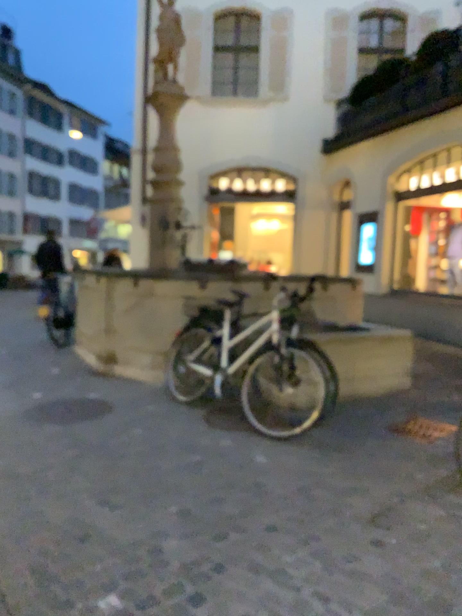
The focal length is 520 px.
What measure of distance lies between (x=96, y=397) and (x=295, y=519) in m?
2.62

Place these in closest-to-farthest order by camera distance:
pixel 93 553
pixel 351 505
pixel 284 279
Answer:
1. pixel 93 553
2. pixel 351 505
3. pixel 284 279

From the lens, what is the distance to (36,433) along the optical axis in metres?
3.73

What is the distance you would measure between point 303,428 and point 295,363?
1.55 feet

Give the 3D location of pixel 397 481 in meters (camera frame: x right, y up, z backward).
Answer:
(0.96, -1.03, -2.99)

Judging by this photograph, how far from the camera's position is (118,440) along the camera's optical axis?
11.7 ft

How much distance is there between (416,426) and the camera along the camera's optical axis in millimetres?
3859

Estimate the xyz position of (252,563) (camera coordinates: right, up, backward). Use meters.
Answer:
(0.10, -1.11, -2.21)

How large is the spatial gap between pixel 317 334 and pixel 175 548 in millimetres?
2732

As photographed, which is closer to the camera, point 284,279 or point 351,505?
point 351,505

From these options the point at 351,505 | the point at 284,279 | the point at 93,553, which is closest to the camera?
the point at 93,553

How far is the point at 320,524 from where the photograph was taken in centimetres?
251

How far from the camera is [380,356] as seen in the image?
4.80 meters

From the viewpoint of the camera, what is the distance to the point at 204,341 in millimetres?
4590

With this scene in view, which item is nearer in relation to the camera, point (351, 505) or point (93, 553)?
point (93, 553)

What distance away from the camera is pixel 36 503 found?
2.72 m

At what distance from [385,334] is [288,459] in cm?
201

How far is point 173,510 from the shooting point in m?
2.64

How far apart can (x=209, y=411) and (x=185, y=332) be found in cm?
91

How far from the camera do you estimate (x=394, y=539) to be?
2.40 m

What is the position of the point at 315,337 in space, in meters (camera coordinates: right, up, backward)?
(0.76, -0.32, -4.66)

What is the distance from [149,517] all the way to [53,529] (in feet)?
1.48
